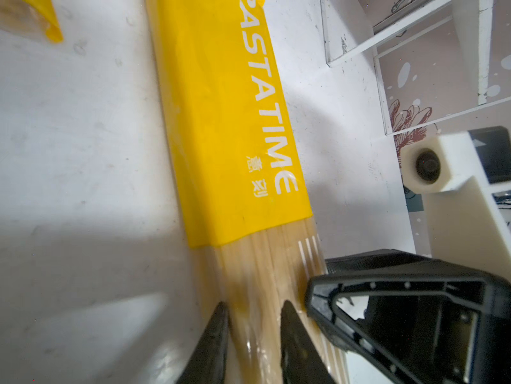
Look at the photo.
Gripper needs to face the yellow pack at (241, 188). What's the shift across and up/down in centimetres?
left 0.5 centimeters; up 3.9 centimeters
How far does the yellow pack at (241, 188) lie from the point of view of this shot in centimetres?
about 10.8 centimeters
